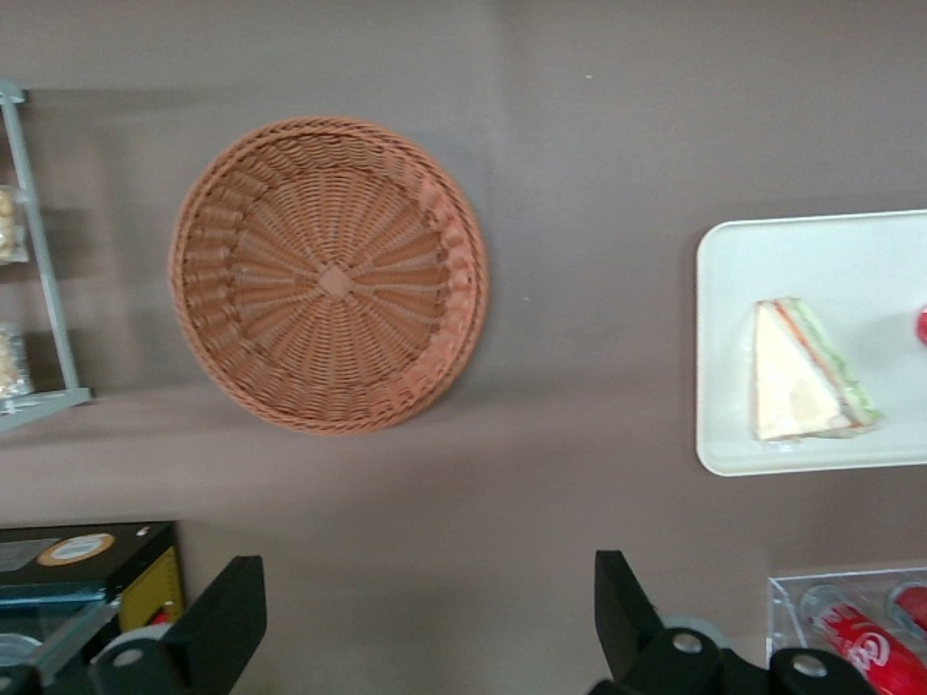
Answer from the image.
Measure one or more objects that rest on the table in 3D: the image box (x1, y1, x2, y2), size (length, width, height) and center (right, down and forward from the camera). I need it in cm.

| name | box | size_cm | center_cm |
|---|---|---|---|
| round wicker basket | [169, 117, 488, 434] | [28.5, 28.4, 5.7] | [-12.7, -6.4, 55.1] |

